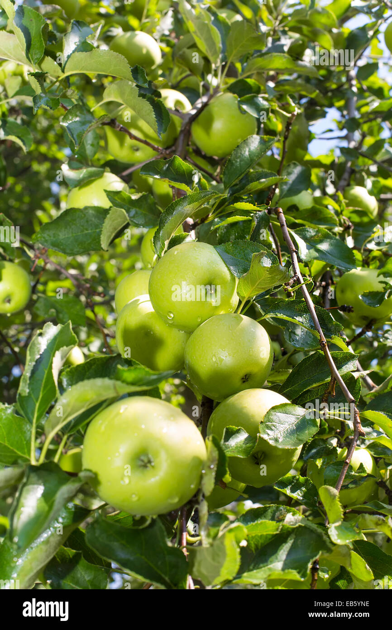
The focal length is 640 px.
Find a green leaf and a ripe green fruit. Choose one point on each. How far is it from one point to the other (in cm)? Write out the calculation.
Green leaf: at (85, 400), depth ≈ 41.2 cm
Ripe green fruit: at (144, 455), depth ≈ 39.9 cm
Gap in the image plane ≈ 5.1 cm
Depth gap = 41.2 − 39.9 = 1.3 cm
Total distance = √(gap in the image plane² + depth gap²) = √(5.1² + 1.3²) = 5.3 cm
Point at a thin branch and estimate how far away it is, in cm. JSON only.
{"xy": [324, 347], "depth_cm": 51.1}
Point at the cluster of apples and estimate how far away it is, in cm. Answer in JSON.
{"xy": [203, 351], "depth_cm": 50.6}
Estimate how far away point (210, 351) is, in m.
0.50
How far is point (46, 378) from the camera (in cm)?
45.1
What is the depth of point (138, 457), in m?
0.40
